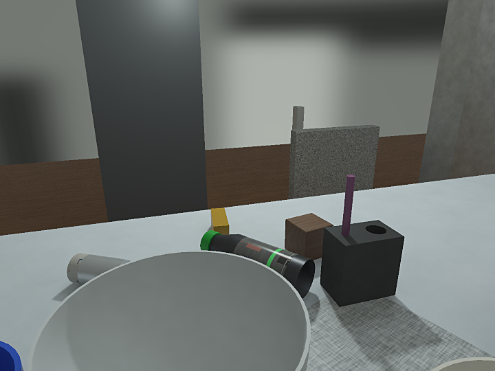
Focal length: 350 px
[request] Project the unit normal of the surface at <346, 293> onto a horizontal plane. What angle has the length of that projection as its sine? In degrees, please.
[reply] 90
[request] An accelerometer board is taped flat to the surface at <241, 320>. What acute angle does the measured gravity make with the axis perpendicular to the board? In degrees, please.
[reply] 57
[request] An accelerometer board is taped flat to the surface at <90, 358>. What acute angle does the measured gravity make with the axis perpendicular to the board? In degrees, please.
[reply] 64
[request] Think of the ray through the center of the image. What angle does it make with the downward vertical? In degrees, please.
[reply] 71
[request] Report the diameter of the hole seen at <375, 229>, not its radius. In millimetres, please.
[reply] 21
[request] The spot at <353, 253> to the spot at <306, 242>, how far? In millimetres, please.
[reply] 92
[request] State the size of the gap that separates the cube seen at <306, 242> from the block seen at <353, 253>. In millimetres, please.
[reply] 44
